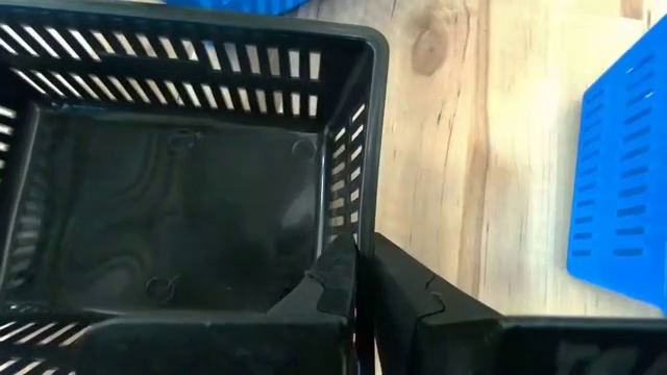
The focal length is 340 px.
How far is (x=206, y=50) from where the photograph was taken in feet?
0.354

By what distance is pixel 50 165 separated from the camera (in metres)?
0.140

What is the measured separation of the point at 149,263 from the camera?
5.43 inches

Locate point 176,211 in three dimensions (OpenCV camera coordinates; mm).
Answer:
(-67, 9, 141)

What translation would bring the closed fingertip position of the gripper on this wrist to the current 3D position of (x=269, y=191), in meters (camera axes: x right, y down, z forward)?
(-0.039, -0.019, 0.036)

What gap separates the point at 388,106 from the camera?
0.523 ft

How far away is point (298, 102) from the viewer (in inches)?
5.25

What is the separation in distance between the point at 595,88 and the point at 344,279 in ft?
0.518

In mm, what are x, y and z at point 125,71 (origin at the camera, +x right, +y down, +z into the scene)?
(-76, -43, 120)

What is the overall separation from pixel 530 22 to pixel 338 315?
18.6cm

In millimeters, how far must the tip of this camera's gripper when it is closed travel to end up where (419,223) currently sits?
51

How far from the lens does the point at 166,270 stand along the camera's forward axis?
0.452ft

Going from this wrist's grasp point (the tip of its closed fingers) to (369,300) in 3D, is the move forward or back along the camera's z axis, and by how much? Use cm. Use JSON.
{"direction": "back", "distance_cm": 1.9}

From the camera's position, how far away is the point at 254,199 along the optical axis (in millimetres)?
145

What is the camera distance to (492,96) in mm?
164

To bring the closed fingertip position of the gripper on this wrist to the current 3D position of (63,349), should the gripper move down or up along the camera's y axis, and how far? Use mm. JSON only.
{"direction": "down", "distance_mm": 39}

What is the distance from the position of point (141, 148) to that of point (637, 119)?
0.193 m

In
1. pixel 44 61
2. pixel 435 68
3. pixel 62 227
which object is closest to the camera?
pixel 44 61

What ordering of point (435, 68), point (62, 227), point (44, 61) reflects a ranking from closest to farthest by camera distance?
point (44, 61) → point (62, 227) → point (435, 68)

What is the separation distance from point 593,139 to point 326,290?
0.482 ft

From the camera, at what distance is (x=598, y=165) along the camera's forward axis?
139 millimetres

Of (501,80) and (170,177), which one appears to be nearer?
(170,177)

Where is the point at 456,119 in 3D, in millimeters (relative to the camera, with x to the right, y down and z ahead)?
(58, -34, 161)

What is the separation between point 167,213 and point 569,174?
18.5 cm

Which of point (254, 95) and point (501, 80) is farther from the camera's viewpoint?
point (501, 80)

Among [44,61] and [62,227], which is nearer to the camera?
[44,61]
